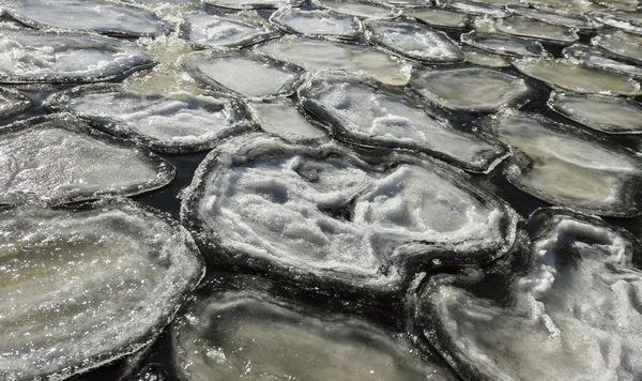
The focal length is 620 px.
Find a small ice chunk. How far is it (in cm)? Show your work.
Position in the image: (472, 89)
Endpoints: (410, 84), (534, 93)
Apparent size = √((534 − 410)² + (93 − 84)²) = 124 px
Physical size ≈ 44.8 cm
Distance from the camera = focal length × physical size ÷ apparent size = 620 × 44.8 ÷ 124 = 224.0 cm
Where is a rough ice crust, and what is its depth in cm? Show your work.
Position in the image: (338, 215)
Endpoints: (184, 202), (511, 234)
Apparent size = √((511 − 184)² + (234 − 202)²) = 329 px
Physical size ≈ 79.8 cm
Distance from the camera = focal length × physical size ÷ apparent size = 620 × 79.8 ÷ 329 = 150.4 cm
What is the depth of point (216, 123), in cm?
177.2
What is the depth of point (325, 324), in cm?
125.2
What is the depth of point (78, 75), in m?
1.918
